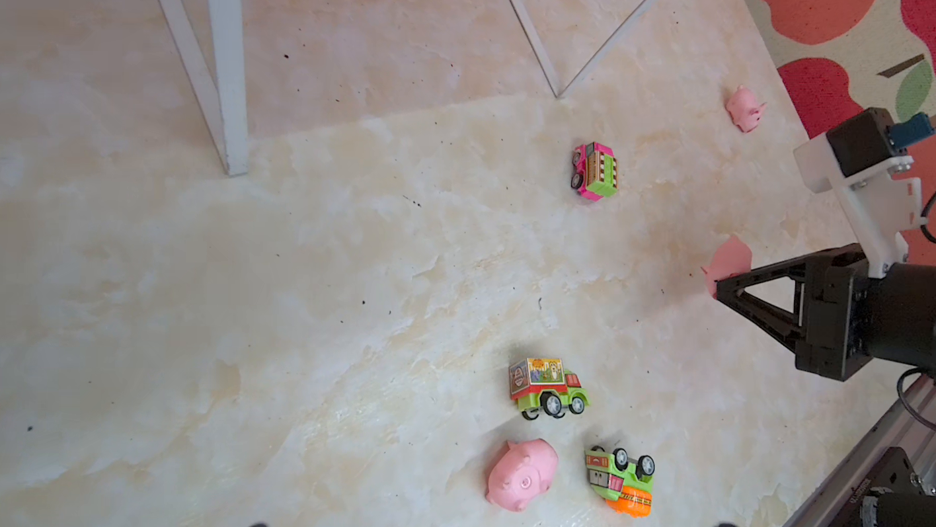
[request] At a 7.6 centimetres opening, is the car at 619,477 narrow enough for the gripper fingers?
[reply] Yes.
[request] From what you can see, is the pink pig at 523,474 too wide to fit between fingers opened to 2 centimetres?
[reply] Yes.
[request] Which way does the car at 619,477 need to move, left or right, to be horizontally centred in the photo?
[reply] left
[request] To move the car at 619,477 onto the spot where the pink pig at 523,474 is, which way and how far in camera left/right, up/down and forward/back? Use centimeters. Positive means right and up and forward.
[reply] [-6.9, 1.4, -3.2]
